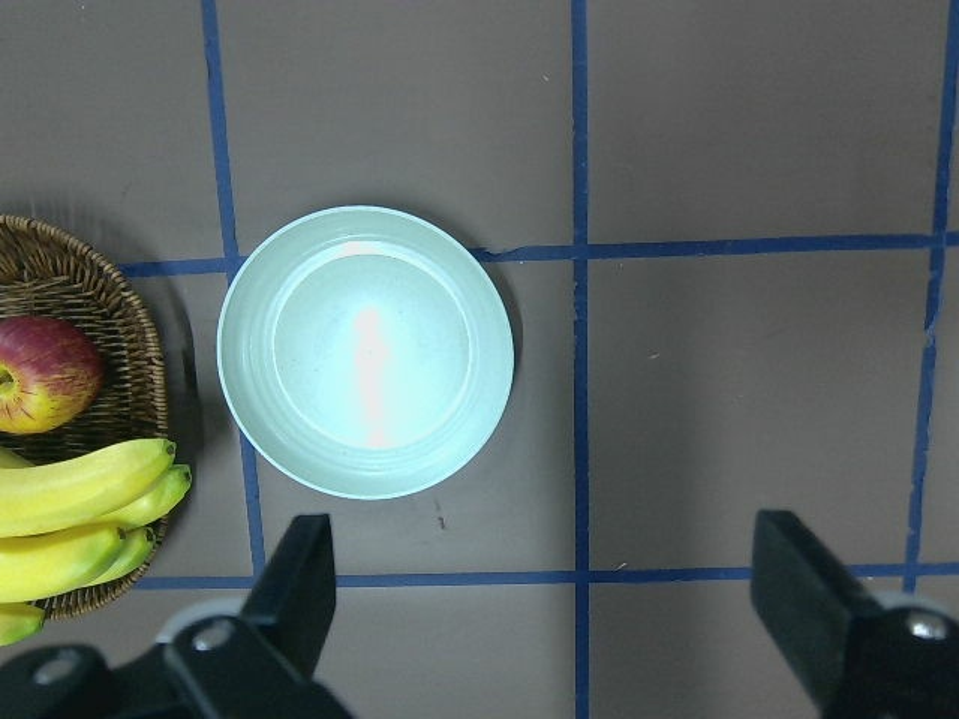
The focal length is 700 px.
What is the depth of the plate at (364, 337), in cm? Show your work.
Real size ~ 19.7 cm
Edges: (259, 247), (470, 457)
Apparent size = sqrt((470 - 259)**2 + (457 - 247)**2) = 298 px
Distance = focal length * real size / apparent size = 700 * 19.7 / 298 = 46.3 cm
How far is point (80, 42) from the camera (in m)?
0.459
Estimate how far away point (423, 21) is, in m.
0.451
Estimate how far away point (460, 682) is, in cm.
53.3
